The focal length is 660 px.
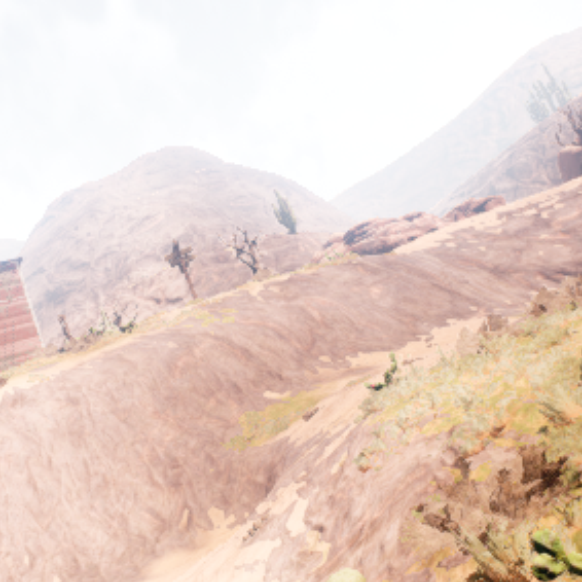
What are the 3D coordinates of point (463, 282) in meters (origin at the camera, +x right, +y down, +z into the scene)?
(6.50, -0.32, 26.58)

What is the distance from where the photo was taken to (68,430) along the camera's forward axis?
1665 centimetres

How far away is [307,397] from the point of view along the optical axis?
17.2 metres

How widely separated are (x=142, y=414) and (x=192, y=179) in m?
60.6

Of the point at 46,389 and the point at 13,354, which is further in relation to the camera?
the point at 13,354

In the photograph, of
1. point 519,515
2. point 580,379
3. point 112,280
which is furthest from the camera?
point 112,280

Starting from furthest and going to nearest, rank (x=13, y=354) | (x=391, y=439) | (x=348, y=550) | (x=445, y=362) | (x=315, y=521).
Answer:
1. (x=13, y=354)
2. (x=445, y=362)
3. (x=315, y=521)
4. (x=391, y=439)
5. (x=348, y=550)

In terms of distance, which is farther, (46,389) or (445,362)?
(46,389)

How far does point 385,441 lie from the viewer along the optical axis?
7.68 meters

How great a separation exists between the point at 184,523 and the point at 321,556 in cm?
793

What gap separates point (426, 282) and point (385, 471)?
18044 millimetres

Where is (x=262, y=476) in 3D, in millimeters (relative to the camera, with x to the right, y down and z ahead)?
(-702, 4033, 14366)

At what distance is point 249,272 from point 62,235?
33.6 meters

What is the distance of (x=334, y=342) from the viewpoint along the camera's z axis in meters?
20.5

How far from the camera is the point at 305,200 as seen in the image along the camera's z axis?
7914cm

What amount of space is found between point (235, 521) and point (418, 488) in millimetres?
8375

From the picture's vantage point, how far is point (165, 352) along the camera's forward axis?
19.8 metres

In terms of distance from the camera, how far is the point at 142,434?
1683 centimetres

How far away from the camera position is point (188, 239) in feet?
206

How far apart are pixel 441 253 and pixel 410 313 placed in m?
10.4

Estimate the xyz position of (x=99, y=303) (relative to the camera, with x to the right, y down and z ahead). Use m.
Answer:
(-18.22, 1.16, 60.16)

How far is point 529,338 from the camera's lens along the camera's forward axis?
28.2 feet

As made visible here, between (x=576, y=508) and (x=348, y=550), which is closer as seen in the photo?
(x=576, y=508)
